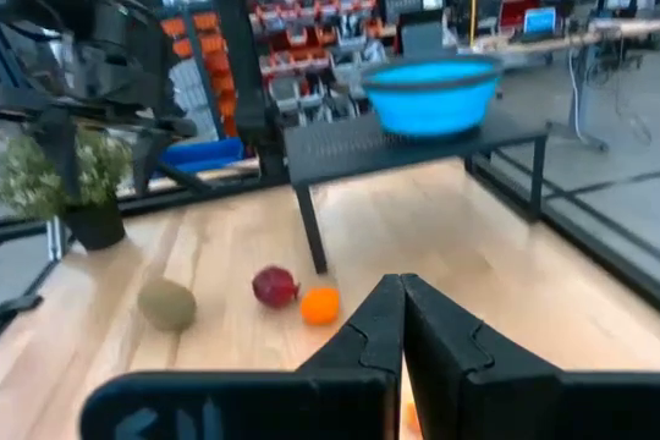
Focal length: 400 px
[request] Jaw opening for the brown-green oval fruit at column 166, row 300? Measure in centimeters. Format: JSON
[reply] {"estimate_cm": 6.7}
